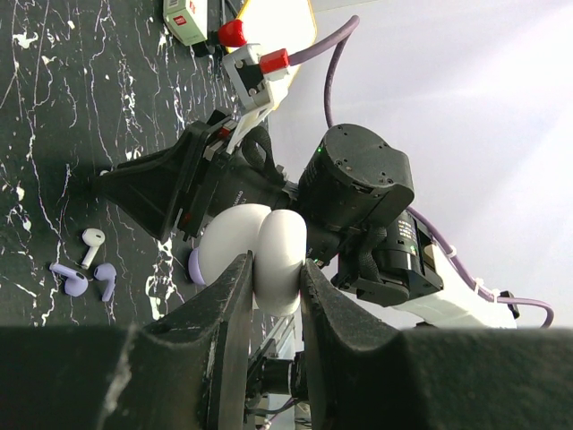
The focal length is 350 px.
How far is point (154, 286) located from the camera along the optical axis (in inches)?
14.78

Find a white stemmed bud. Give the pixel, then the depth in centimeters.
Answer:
(92, 240), 28.6 centimeters

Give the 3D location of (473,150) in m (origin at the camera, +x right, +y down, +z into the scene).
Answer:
(0.436, -0.152, 0.787)

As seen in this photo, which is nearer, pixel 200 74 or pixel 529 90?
pixel 200 74

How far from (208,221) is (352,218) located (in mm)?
117

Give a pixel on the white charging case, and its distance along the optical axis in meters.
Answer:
[264, 251], 0.139 meters

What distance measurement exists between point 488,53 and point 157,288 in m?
0.834

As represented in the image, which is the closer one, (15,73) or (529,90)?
(15,73)

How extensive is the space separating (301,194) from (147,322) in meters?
0.221

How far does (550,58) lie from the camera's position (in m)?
0.735

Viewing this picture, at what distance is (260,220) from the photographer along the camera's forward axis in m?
0.164

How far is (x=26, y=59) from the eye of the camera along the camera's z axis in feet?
0.813

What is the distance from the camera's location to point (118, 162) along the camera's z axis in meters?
0.334

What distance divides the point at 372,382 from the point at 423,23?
3.092 feet

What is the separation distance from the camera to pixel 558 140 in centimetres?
74.0

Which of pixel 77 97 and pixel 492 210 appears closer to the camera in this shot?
pixel 77 97

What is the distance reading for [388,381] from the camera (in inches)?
1.51

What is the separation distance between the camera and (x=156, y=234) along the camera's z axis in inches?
11.20

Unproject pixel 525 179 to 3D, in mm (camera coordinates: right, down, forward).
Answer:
(538, -83, 762)
